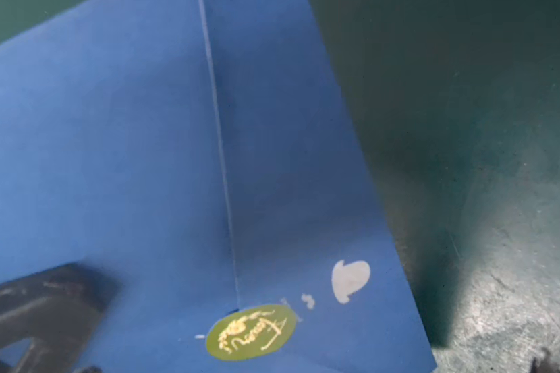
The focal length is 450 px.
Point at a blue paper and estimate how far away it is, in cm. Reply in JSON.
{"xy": [142, 144], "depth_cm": 9.6}
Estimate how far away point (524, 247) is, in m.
0.213
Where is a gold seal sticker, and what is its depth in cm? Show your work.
Location: (250, 332)
Edge pixels: (206, 346), (297, 320)
Apparent span = √((297 − 206)² + (346 − 320)²) = 95 px
Real span ≈ 3.1 cm
Depth = focal length × real span ÷ apparent span = 450 × 3.1 ÷ 95 = 14.7 cm
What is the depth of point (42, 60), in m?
0.081
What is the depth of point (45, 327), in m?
0.110
